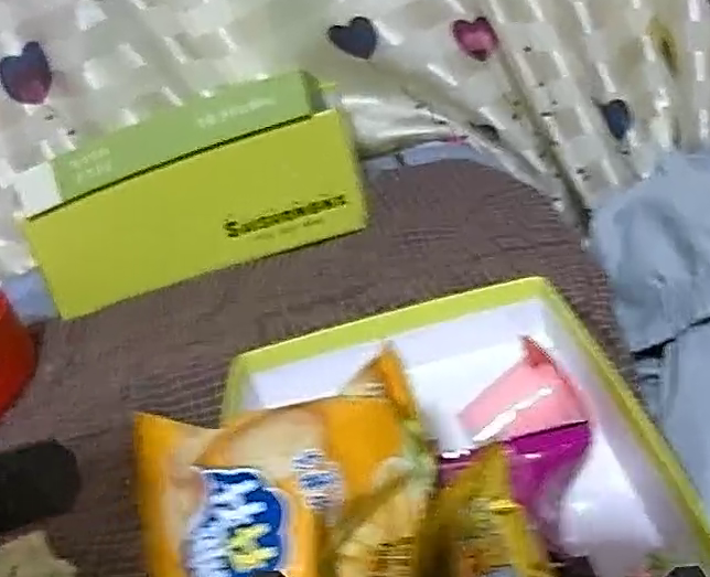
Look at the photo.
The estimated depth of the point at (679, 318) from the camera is 49.2 centimetres.
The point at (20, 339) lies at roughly 47.4 centimetres from the camera.
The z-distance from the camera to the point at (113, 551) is 28.5 centimetres.
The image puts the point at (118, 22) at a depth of 57.4 centimetres.
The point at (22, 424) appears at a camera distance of 41.3 centimetres.
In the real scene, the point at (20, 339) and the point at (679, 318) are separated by 51.2 centimetres, point to point.
